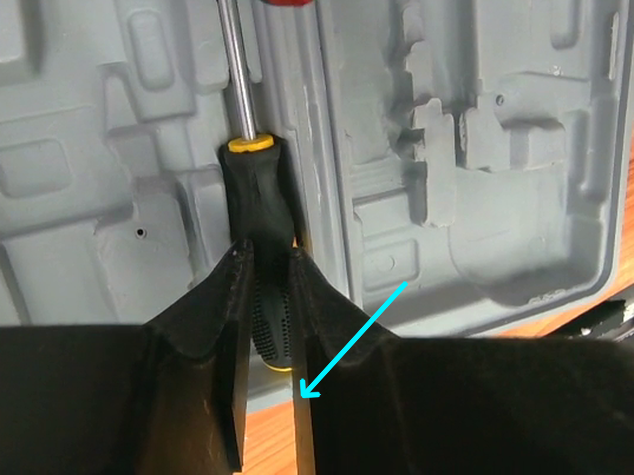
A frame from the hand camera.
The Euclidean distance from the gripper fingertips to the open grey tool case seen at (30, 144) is 0.080 m.
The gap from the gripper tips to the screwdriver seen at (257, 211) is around 0.016 m.
